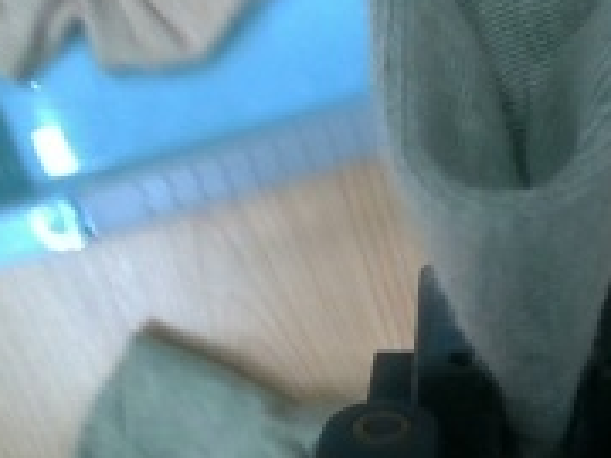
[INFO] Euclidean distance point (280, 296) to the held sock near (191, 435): 5.3 cm.
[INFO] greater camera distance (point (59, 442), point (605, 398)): Point (59, 442).
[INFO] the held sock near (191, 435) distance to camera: 24.5 cm.
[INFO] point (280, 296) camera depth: 25.3 cm.
